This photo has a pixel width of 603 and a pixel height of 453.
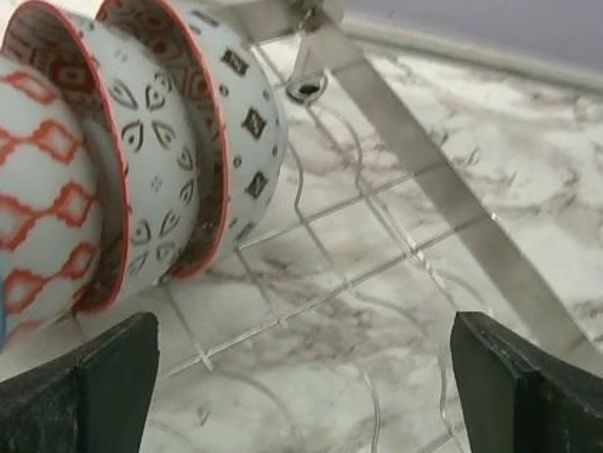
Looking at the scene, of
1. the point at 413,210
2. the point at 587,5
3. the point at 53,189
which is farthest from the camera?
the point at 587,5

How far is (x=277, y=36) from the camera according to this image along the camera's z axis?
334 mm

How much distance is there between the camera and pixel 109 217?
0.21m

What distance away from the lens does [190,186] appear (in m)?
0.21

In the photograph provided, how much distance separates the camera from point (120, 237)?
21.2cm

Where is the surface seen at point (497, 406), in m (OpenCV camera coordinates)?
(0.039, 0.036, 0.108)

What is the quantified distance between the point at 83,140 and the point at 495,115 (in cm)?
32.2

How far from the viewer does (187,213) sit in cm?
21.0

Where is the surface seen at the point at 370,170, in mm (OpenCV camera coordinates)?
(46, -36, 370)

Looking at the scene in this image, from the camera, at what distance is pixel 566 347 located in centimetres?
25.4

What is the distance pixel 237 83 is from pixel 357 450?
18.3 cm

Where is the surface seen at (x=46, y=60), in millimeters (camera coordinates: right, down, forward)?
(-106, -69, 243)

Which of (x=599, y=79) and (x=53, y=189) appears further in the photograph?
(x=599, y=79)

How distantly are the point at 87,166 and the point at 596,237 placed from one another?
1.096ft

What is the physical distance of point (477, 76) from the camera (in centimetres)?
44.6

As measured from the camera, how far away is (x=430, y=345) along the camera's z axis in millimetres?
311

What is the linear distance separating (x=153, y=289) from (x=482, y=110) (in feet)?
0.91

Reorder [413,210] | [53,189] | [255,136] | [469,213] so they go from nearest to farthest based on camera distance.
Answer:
1. [53,189]
2. [255,136]
3. [469,213]
4. [413,210]

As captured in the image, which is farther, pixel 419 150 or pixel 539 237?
pixel 539 237

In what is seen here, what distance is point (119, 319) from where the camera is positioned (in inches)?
11.24

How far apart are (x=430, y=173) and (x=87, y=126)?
0.17m

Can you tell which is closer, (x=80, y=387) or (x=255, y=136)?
(x=80, y=387)

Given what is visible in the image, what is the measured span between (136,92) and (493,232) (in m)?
0.18
